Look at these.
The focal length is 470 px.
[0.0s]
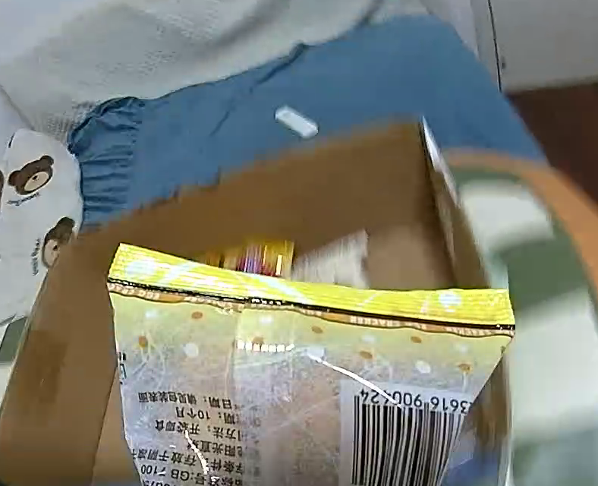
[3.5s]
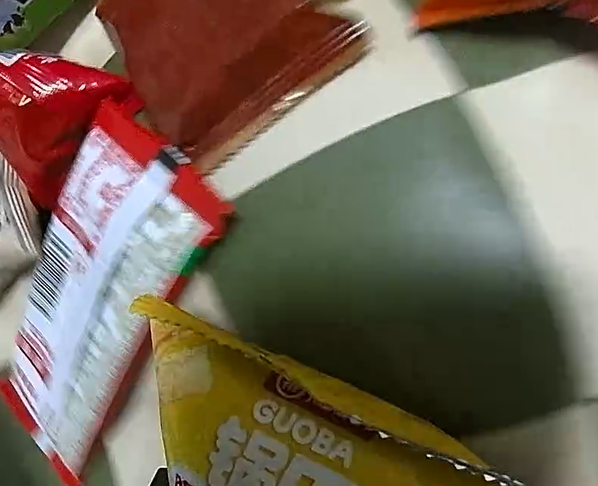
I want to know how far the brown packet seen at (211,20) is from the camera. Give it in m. 0.130
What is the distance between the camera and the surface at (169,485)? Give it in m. 0.088
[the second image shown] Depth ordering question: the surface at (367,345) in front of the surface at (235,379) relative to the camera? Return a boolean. False
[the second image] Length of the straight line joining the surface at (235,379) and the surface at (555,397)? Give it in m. 0.072
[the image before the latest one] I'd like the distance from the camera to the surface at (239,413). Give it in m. 0.080
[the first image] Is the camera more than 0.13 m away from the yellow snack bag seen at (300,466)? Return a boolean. False
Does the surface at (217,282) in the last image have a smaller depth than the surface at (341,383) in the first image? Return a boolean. False
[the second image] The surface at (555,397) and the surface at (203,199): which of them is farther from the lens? surface at (203,199)
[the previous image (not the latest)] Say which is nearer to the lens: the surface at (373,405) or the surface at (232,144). surface at (373,405)
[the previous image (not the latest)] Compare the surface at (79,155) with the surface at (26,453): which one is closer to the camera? surface at (26,453)
